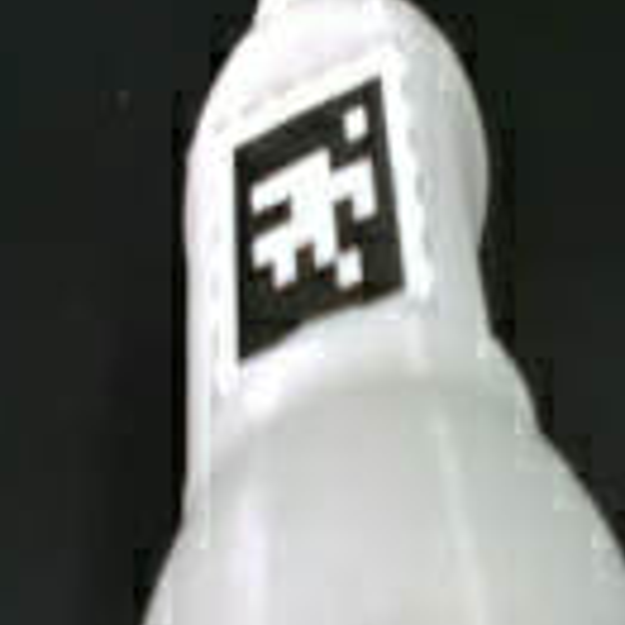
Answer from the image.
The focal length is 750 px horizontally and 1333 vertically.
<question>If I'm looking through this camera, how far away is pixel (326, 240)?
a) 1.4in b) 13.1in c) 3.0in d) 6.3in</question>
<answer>c</answer>
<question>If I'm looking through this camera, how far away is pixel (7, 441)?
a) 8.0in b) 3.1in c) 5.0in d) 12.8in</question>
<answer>c</answer>
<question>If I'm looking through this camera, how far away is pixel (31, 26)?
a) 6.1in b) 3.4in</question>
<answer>a</answer>
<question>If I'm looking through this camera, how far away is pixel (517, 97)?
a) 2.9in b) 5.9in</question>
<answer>b</answer>
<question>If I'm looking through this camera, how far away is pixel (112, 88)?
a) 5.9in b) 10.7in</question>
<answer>a</answer>
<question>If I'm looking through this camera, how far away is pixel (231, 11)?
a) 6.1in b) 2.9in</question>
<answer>a</answer>
